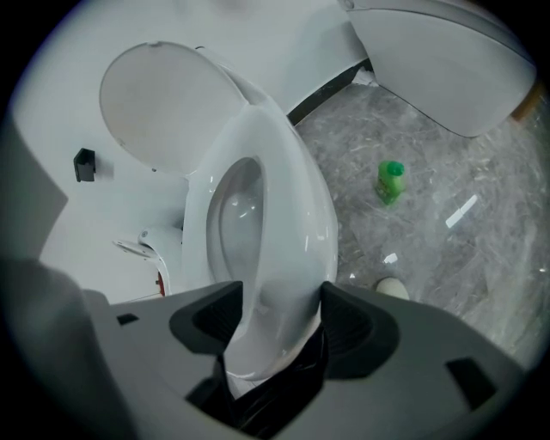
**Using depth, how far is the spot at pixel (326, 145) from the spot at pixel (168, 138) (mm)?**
Around 670 mm.

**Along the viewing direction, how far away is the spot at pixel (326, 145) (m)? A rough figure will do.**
Depth: 0.60 m.

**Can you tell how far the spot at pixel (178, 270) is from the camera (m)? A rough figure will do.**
Close to 0.71 m.

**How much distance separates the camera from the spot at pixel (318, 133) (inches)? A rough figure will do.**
Estimated at 25 in.

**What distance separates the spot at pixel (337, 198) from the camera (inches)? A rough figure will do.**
That's 21 in.

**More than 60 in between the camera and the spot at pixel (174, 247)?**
no

